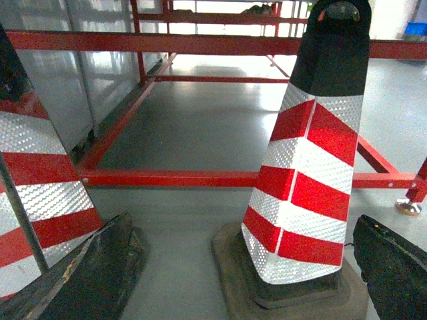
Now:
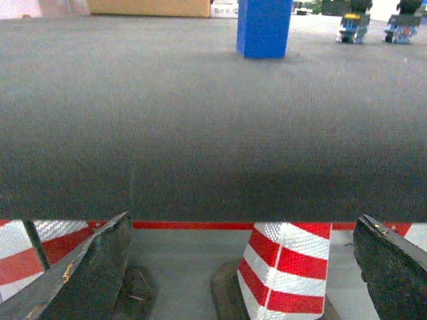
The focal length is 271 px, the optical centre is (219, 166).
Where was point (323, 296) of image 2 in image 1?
[342, 243]
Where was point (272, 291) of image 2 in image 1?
[284, 232]
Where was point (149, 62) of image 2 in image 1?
out of view
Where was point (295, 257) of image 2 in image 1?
[312, 186]
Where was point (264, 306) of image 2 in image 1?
[274, 252]
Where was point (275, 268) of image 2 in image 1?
[288, 201]
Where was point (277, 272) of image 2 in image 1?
[290, 206]
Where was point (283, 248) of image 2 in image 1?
[298, 174]
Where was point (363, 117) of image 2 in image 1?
out of view
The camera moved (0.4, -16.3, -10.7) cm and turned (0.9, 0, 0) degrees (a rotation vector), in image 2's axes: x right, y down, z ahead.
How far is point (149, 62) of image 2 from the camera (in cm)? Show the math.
Same point in image 1: out of view, so can't triangulate
Depth ≈ 27.3 cm
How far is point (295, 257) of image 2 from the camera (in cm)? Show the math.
Same point in image 1: (312, 186)
Lens distortion: small
With the camera's turn undone = (312, 186) rotated by (-0.9, 0, 0) degrees = (312, 190)
Shift in y = 190 - 257 = -67 px
Pixels from centre = 190 - 166 = 24 px
Depth = (focal length × move down - pixels from centre × move ahead) / shift = (271 × (-16.3) - 24 × (-10.7)) / (-67) = (-4417.3 - (-256.8)) / (-67) = -4160.5 / (-67) = 62.1 cm
